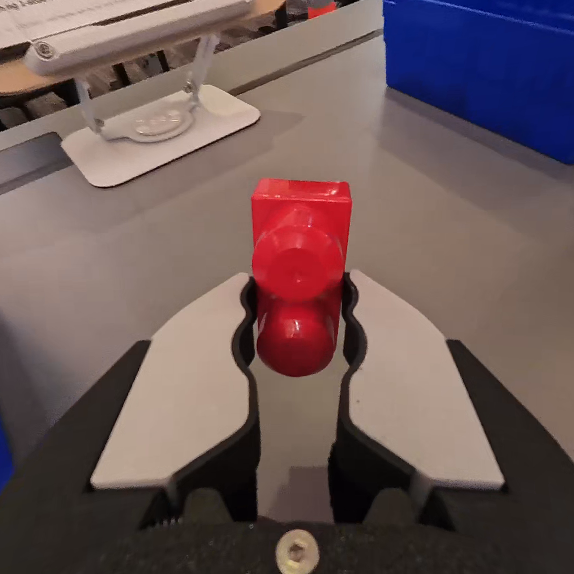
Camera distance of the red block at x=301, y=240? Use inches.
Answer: 3.9
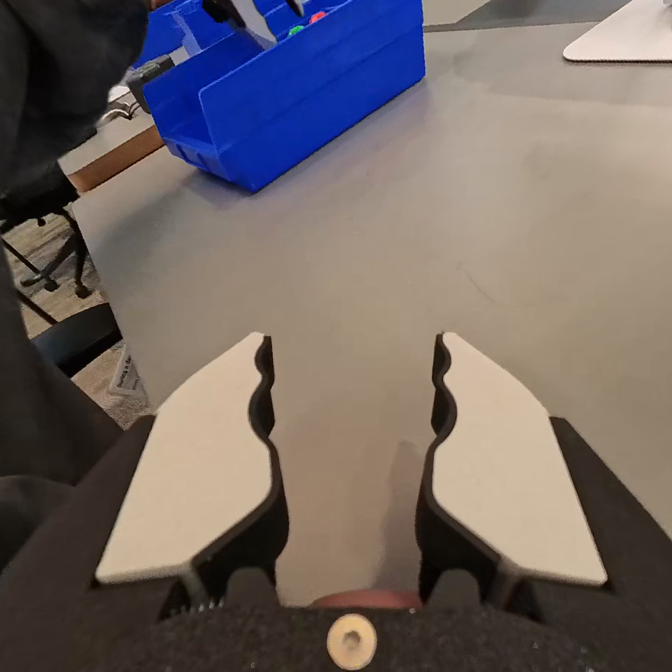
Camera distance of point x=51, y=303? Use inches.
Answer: 92.1
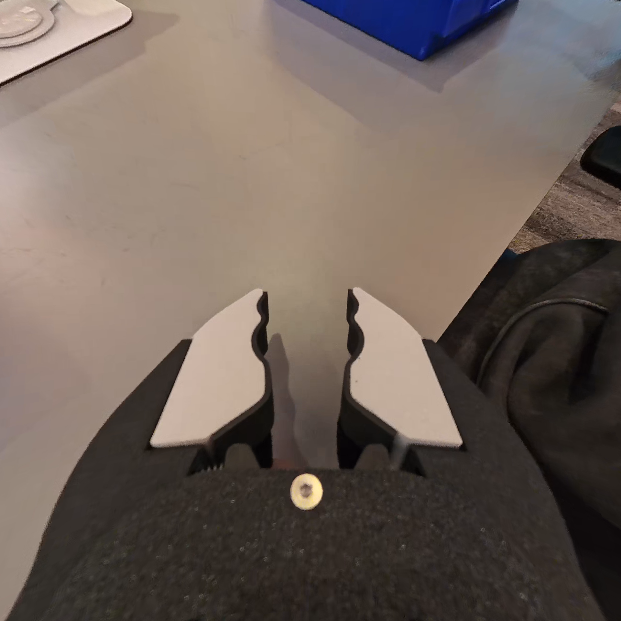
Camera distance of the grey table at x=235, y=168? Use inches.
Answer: 8.8
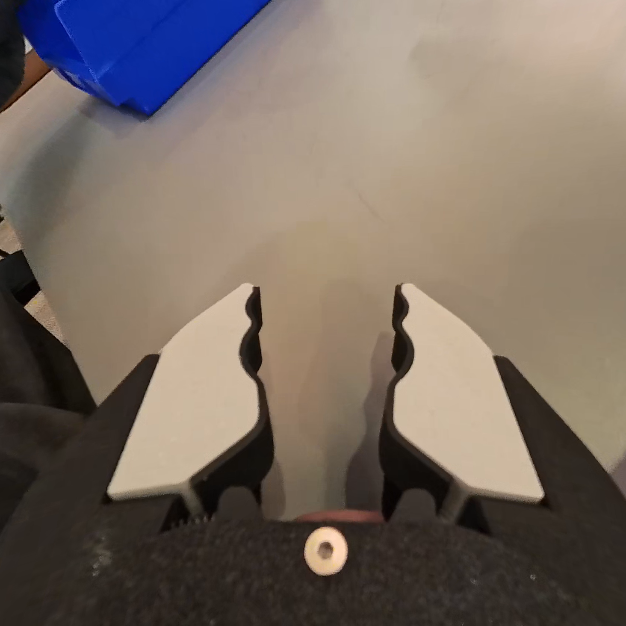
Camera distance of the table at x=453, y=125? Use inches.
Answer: 8.4
